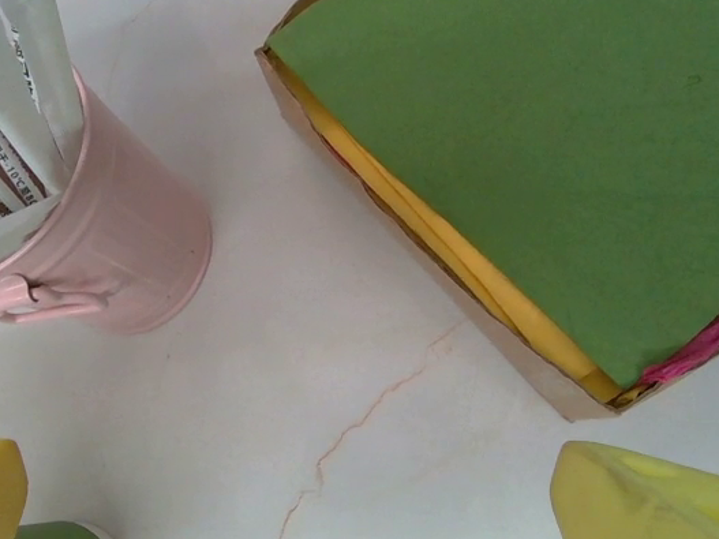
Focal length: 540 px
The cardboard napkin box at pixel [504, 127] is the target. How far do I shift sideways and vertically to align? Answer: 84 mm right, 31 mm up
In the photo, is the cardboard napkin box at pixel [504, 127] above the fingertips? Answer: yes
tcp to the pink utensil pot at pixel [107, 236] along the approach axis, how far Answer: 116 mm
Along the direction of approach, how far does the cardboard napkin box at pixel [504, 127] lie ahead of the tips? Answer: 144 mm
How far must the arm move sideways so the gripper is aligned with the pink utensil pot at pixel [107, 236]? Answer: 67 mm left
